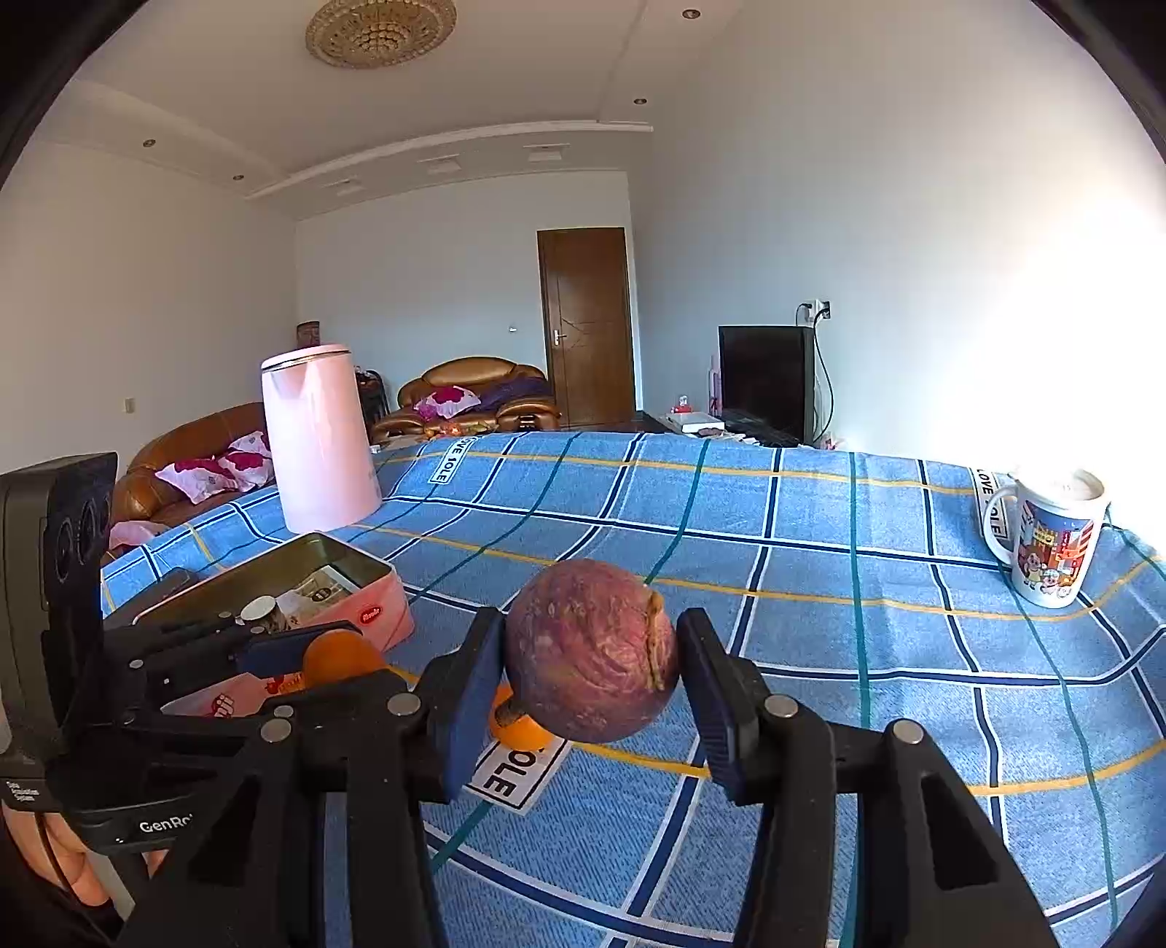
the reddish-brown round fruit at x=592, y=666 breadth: 4.2 centimetres
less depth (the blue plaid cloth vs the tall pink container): the blue plaid cloth
